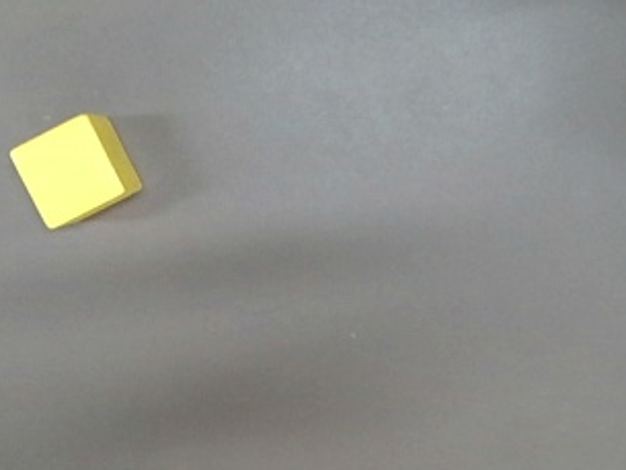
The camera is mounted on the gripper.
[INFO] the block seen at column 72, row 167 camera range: 44 cm
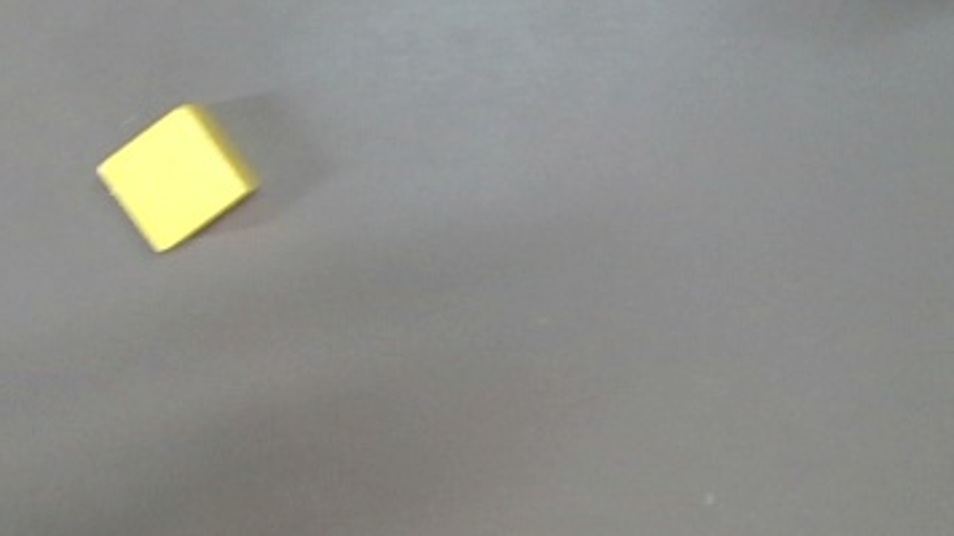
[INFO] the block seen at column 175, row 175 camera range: 47 cm
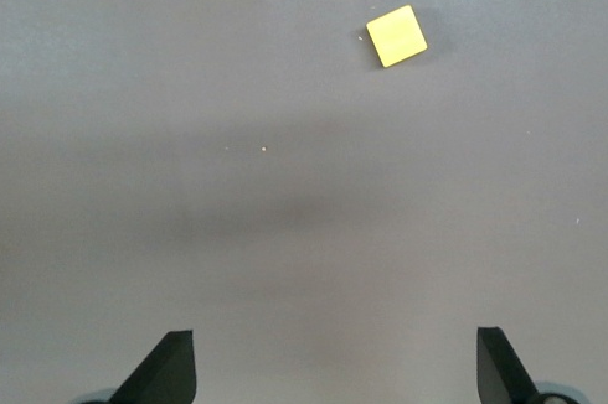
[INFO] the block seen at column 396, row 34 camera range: 50 cm
